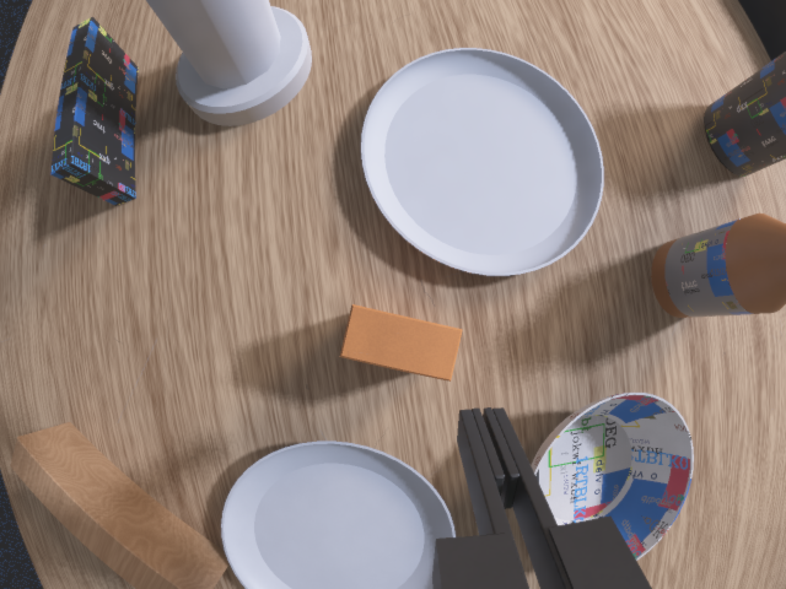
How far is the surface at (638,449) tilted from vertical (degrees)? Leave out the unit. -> 34
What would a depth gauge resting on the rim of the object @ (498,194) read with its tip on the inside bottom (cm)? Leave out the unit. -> 1.2
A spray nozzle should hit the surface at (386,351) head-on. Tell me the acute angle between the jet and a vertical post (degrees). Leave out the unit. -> 0
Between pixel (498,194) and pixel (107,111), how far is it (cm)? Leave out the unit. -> 24.5
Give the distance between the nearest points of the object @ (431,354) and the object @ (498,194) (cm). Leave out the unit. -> 3.1
